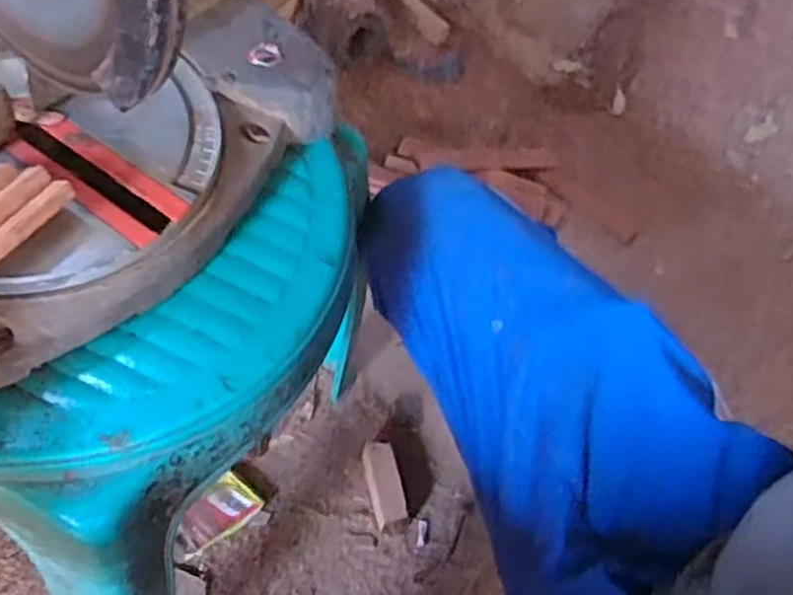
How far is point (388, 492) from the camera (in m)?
0.858
